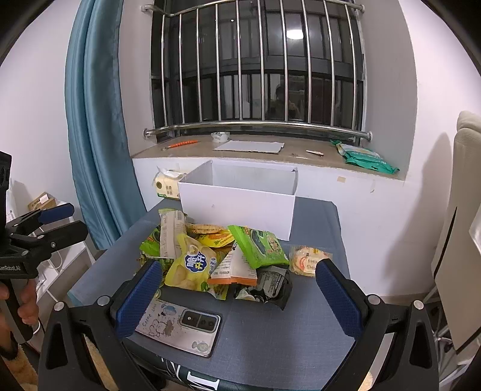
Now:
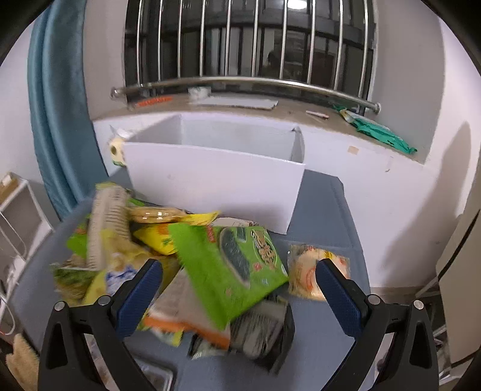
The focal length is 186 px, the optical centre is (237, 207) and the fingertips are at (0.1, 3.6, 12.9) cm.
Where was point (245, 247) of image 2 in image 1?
[263, 240]
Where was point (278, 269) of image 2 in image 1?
[282, 255]
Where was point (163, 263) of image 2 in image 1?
[217, 252]
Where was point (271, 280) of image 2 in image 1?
[277, 259]
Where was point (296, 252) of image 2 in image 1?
[295, 250]
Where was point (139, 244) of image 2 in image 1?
[201, 243]
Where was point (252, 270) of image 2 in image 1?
[267, 251]
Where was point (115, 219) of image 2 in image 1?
[180, 231]
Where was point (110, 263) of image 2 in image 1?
[188, 250]
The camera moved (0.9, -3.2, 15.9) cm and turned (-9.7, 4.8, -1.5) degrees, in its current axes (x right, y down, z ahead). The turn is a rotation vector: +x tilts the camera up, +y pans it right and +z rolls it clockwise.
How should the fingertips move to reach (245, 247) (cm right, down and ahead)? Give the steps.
Same point in image 1: (263, 240)
Lens distortion: small
Without the rotation = (263, 240) rotated by (9.7, -4.8, 1.5) degrees = (247, 208)
Shift in y = 208 - 247 = -39 px
Pixels from centre = 208 - 207 = 1 px
Depth = (focal length * move down - pixels from centre * move ahead) / shift = (186 * (-3.2) - 1 * 15.9) / (-39) = (-595.2 - 15.9) / (-39) = -611.1 / (-39) = 15.7 cm
Right of the camera = (x - centre x) * depth / focal length = (245 - 237) * 15.7 / 186 = 0.7 cm
Down from the camera = (y - centre y) * depth / focal length = (247 - 207) * 15.7 / 186 = 3.4 cm
From the fingertips = (right, down, depth) - fingertips = (0.7, 3.4, 15.7) - (0.1, 3.6, 12.9) = (0.6, -0.2, 2.8) cm
If I closed now, would that point be between the fingertips? no
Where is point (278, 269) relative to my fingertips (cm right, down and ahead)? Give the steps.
Same point in image 1: (282, 255)
Lens distortion: small
Without the rotation = (282, 255) rotated by (9.7, -4.8, 1.5) degrees = (264, 223)
Shift in y = 223 - 269 = -46 px
Pixels from centre = 223 - 207 = 16 px
Depth = (focal length * move down - pixels from centre * move ahead) / shift = (186 * (-3.2) - 16 * 15.9) / (-46) = (-595.2 - 254.4) / (-46) = -849.6 / (-46) = 18.5 cm
Right of the camera ~ 4.4 cm
Down from the camera ~ 6.5 cm
From the fingertips = (right, down, depth) - fingertips = (4.4, 6.5, 18.5) - (0.1, 3.6, 12.9) = (4.3, 2.9, 5.6) cm
If I closed now, would that point be between the fingertips? no
